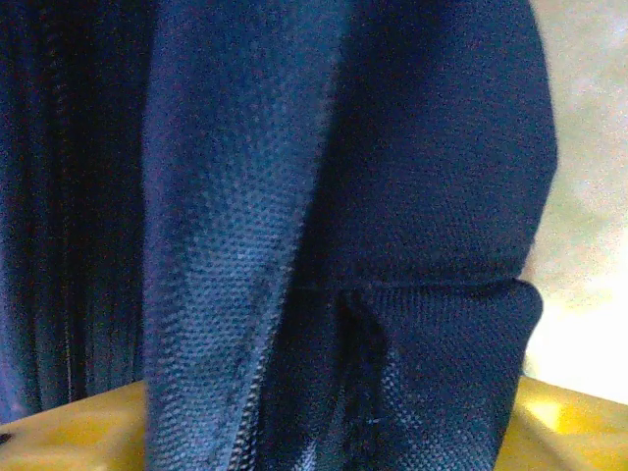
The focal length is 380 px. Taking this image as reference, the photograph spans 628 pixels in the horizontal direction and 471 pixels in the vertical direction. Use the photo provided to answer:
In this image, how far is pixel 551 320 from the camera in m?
0.100

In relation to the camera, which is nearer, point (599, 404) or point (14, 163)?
point (599, 404)

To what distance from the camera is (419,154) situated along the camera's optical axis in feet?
0.229

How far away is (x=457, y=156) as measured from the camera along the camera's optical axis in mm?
70

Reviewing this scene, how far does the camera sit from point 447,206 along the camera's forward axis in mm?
70

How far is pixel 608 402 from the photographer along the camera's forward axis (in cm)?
6.8

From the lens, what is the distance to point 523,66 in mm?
73

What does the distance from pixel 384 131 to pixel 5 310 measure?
102 millimetres

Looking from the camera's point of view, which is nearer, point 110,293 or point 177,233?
point 177,233

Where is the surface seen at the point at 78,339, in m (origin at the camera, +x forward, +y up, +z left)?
(0.103, -0.028, 0.065)

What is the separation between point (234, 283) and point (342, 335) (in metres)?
0.021

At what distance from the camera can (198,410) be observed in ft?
0.198

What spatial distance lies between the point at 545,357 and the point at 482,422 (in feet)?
0.183

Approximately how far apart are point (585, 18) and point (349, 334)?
0.074 metres

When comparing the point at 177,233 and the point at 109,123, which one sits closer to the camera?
the point at 177,233

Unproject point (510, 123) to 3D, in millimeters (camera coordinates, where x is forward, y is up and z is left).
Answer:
(73, 22, -37)

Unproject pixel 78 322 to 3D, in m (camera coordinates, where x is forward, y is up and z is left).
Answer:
(0.102, -0.023, 0.064)

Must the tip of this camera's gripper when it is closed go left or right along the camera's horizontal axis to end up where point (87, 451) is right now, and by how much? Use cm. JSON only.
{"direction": "left", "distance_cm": 3.8}

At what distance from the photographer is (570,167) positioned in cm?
8.3

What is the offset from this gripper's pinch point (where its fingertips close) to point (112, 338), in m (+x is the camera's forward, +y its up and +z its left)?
(0.012, 0.008, 0.058)

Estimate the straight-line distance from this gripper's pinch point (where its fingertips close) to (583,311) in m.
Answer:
0.068

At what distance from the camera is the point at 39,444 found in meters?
0.062

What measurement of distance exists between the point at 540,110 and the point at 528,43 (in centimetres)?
1.3

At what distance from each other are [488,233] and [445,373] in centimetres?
2.7
